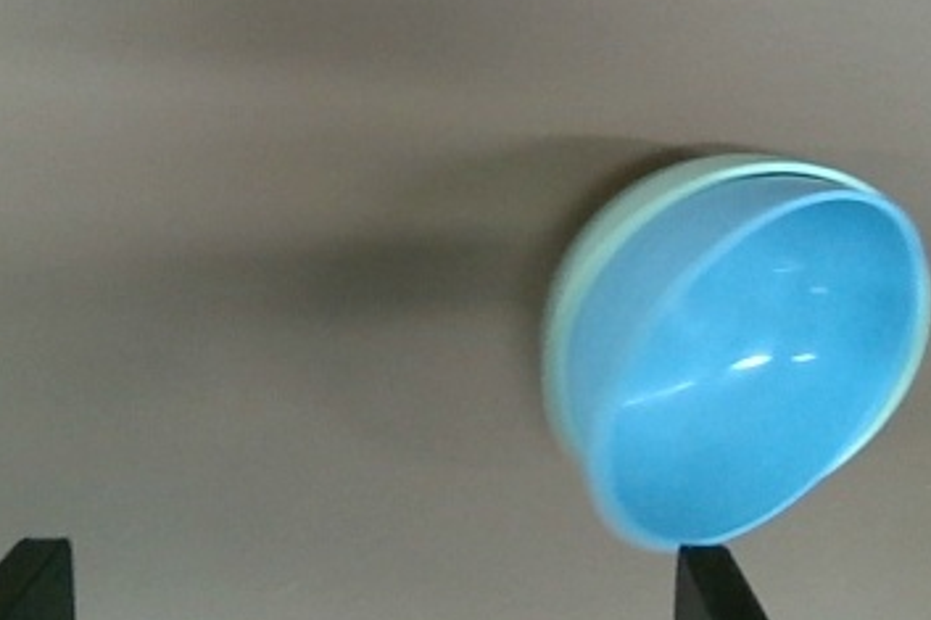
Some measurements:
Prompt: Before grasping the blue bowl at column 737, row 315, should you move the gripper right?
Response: yes

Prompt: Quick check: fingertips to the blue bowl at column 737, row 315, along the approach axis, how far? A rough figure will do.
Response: 20 cm

